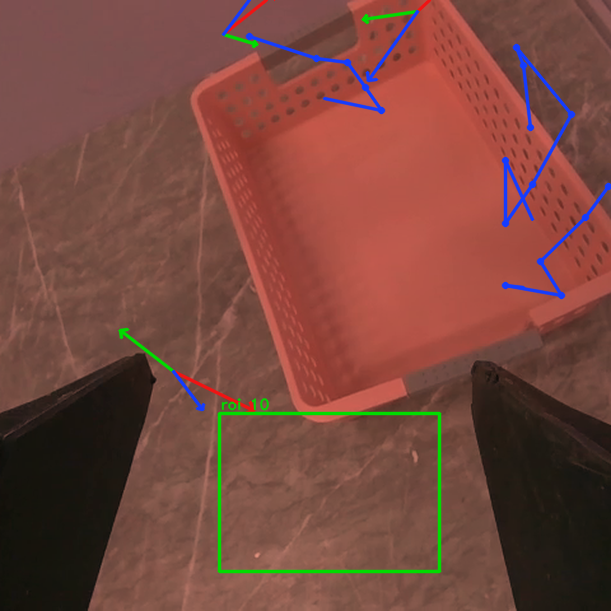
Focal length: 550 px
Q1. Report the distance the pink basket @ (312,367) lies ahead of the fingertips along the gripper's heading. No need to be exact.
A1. 126 mm forward.

